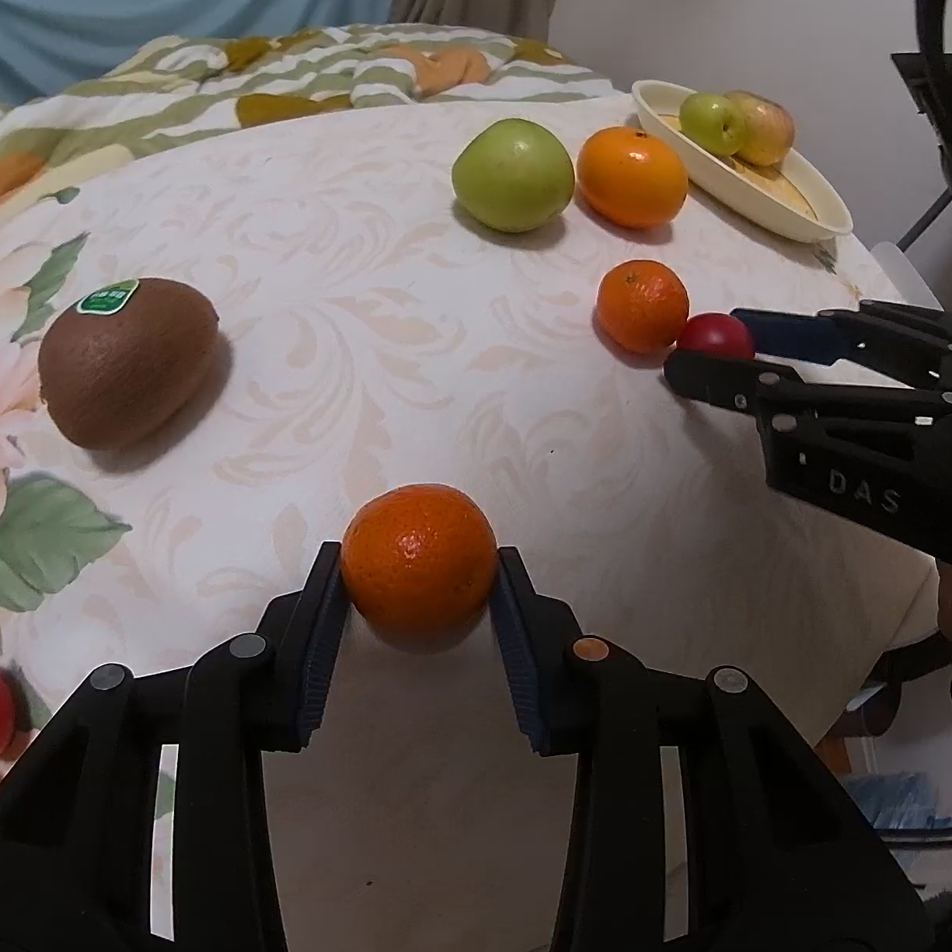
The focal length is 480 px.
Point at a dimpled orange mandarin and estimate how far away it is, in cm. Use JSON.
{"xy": [417, 558], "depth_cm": 9.6}
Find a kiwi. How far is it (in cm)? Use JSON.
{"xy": [123, 361], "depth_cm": 11.4}
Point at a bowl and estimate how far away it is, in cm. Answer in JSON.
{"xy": [793, 200], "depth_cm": 27.0}
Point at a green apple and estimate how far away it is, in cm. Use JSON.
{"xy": [512, 176], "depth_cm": 16.7}
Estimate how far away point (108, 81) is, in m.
0.54
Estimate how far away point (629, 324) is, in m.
0.16
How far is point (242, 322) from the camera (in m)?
0.16
